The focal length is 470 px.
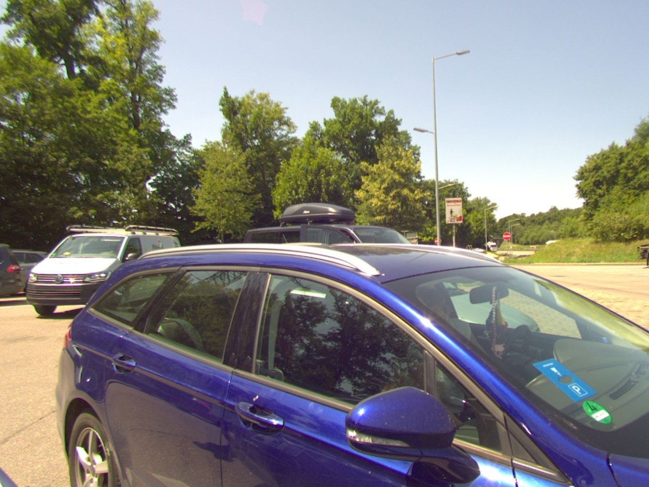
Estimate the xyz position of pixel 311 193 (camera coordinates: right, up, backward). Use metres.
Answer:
(-0.85, 3.58, -34.56)

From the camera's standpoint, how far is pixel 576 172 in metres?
47.5

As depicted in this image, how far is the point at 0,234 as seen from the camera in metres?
26.7

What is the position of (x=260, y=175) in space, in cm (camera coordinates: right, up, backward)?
(-603, 640, -4625)

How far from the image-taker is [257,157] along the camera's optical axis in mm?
44328

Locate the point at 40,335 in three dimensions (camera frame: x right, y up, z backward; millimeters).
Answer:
(-4982, -1578, -8779)

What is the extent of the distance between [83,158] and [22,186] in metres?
3.30

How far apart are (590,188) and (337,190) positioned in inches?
1073

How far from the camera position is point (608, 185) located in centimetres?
4374

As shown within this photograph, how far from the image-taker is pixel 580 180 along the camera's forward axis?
47.7m

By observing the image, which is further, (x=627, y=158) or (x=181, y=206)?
(x=627, y=158)

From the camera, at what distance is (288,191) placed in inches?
1378

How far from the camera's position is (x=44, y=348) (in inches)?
301

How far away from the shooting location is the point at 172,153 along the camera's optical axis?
137ft

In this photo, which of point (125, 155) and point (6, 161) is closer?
point (6, 161)

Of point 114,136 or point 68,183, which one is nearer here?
point 68,183

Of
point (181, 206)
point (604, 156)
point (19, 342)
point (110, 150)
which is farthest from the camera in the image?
point (604, 156)

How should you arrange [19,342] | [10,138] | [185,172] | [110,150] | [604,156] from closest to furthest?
[19,342], [10,138], [110,150], [185,172], [604,156]

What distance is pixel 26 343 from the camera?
8192 millimetres

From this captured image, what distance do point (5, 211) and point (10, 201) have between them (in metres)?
0.87

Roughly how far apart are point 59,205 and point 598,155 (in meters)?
48.6

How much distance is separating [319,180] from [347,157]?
128ft

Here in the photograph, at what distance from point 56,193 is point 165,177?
11.5 m
